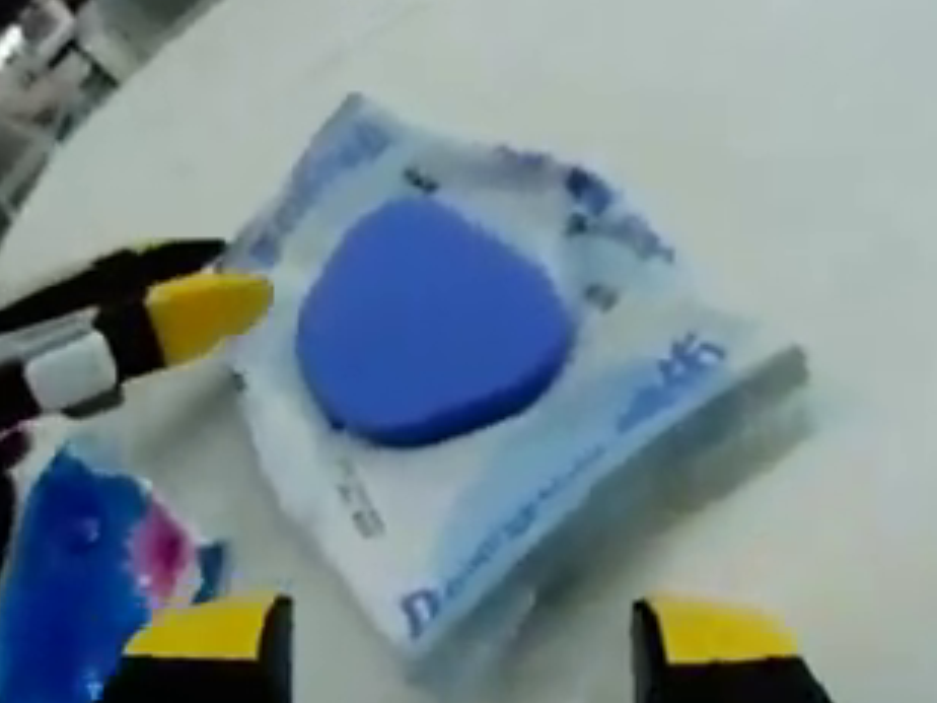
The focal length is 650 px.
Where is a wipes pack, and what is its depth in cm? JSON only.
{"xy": [448, 534], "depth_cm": 14.2}
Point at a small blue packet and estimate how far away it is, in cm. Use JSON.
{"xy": [101, 555], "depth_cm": 19.7}
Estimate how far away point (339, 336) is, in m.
0.198
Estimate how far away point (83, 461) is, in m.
0.192
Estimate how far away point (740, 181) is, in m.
0.167
